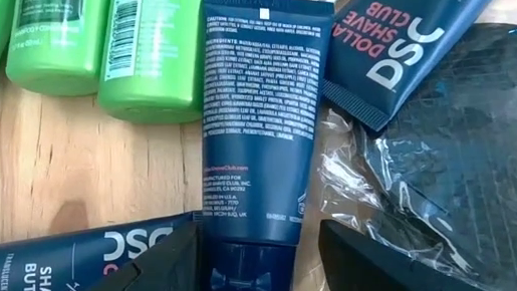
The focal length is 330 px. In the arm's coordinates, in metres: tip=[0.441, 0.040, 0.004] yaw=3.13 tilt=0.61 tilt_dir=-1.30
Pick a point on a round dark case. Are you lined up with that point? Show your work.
Round dark case: at (479, 146)
Where the gripper would land if it went straight down: (266, 230)
Error right in the picture ≈ 0.063 m
Error up in the picture ≈ 0.024 m
Picture right, in the arm's axes = (cos(yaw), sin(yaw)) = (cos(3.13), sin(3.13)) = (-1.000, 0.012)
Picture up, in the arm's axes = (-sin(yaw), cos(yaw)) = (-0.012, -1.000)
Move = error right × picture right + error up × picture up = 0.063 × (-1.000, 0.012) + 0.024 × (-0.012, -1.000) = (-0.063, -0.023) m
Goal = tip + move = (0.441, 0.040) + (-0.063, -0.023) = (0.378, 0.017) m
Distance to move = √((-0.063)² + (-0.023)²) = 0.067 m
Lined up (within 0.02 m)? 0.067 ≥ 0.02, so no
